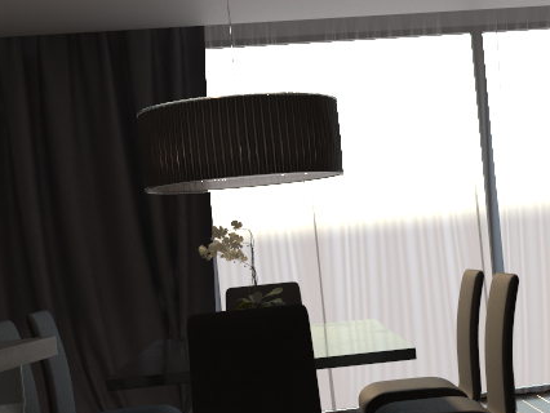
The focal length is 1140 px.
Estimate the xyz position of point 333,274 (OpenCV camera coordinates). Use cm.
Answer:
(39, 44, 739)

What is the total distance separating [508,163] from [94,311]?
286cm

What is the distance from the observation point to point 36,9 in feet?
20.2

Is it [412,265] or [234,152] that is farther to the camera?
[412,265]

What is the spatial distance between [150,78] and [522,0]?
2314 mm

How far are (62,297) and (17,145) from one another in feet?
3.12

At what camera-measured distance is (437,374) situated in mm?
7414

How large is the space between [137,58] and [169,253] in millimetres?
1203

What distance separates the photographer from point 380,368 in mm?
7341

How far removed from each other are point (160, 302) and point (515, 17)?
9.88ft

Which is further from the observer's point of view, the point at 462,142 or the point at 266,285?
the point at 462,142

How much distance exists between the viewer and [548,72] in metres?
7.60

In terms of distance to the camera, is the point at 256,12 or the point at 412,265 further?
the point at 412,265

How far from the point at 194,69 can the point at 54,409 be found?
2991 millimetres

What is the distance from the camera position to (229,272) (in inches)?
287

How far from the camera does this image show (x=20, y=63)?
6.99 m

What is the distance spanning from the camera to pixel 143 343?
278 inches

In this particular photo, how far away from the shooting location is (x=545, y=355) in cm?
746

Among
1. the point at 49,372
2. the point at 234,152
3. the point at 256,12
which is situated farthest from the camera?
the point at 256,12

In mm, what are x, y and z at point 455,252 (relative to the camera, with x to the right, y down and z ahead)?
(1186, 301, 7395)

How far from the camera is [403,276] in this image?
742 cm

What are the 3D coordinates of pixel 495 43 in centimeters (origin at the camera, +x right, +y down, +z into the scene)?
(147, -109, 751)

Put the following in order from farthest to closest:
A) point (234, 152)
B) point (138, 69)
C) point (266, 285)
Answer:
1. point (138, 69)
2. point (266, 285)
3. point (234, 152)
